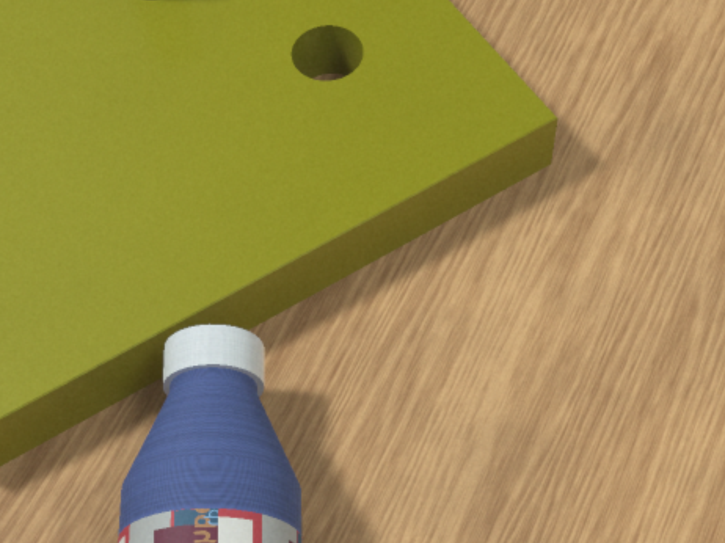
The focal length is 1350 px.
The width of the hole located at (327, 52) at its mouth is 2.5 cm.
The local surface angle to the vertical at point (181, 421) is 60 degrees.
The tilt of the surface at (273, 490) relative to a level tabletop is 50 degrees.
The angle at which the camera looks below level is 59 degrees.
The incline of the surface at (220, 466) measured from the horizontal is 13 degrees.
